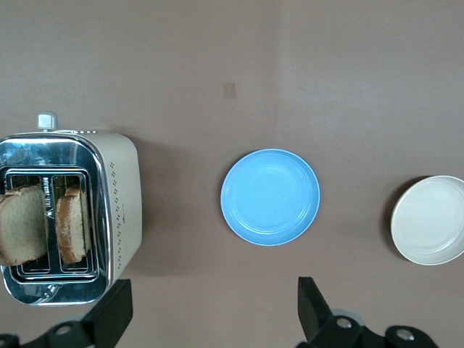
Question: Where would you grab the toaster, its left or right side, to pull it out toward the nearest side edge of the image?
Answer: left

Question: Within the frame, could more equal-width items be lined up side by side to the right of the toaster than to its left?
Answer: yes

